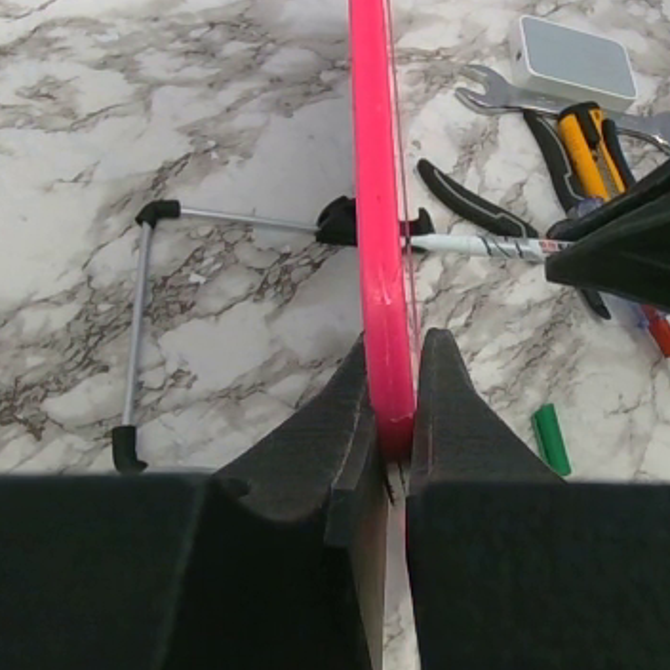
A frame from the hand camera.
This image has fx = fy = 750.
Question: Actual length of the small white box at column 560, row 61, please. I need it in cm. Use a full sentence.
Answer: The object referred to as the small white box at column 560, row 61 is roughly 10.6 centimeters long.

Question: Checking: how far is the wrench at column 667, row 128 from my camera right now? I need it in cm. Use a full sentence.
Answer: The camera sees the wrench at column 667, row 128 at a depth of 63.5 centimeters.

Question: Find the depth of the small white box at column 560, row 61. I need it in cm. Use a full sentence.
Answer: The distance between the lens and the small white box at column 560, row 61 is 59.5 centimeters.

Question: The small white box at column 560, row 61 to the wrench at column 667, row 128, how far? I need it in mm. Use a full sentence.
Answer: The small white box at column 560, row 61 and the wrench at column 667, row 128 are 115 millimeters apart.

